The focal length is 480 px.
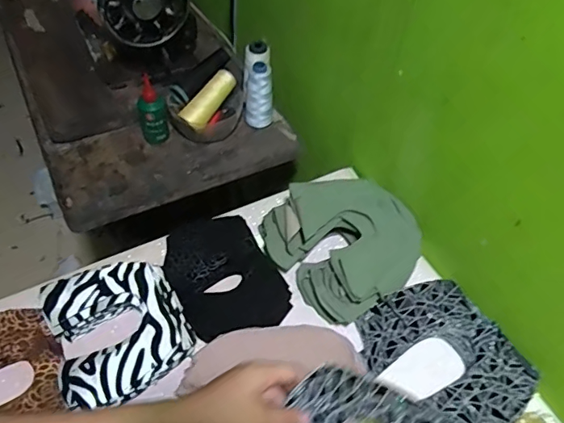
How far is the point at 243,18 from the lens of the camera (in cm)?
90.9

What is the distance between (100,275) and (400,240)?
374mm

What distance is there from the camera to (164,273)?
61.0cm

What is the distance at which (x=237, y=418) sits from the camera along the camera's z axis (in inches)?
15.36

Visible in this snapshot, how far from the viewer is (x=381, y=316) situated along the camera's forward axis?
0.604m

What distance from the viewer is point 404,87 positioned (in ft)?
1.997

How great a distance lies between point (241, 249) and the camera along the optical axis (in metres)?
0.640

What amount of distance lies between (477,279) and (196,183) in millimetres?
425

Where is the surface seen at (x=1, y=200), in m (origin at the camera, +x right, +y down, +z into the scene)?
(-0.967, -0.037, 1.667)

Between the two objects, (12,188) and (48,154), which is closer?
(48,154)

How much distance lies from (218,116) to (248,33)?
0.213 meters

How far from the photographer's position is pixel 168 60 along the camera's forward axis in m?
0.833

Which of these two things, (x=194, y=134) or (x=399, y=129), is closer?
(x=399, y=129)

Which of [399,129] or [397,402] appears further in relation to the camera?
[399,129]

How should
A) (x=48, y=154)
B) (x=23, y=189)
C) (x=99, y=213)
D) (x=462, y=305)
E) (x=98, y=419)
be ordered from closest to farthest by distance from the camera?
(x=98, y=419) < (x=462, y=305) < (x=99, y=213) < (x=48, y=154) < (x=23, y=189)

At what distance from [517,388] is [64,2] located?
1.058 metres

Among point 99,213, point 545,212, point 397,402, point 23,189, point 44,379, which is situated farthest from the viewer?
point 23,189

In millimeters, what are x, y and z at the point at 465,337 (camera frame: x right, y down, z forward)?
(220, 151, 578)

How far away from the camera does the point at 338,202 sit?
25.26 inches

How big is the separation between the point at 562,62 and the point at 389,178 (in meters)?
0.319

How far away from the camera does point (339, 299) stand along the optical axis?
23.01 inches

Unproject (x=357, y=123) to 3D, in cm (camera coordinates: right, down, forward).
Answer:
(11.7, -13.6, 75.3)

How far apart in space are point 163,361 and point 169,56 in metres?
0.533
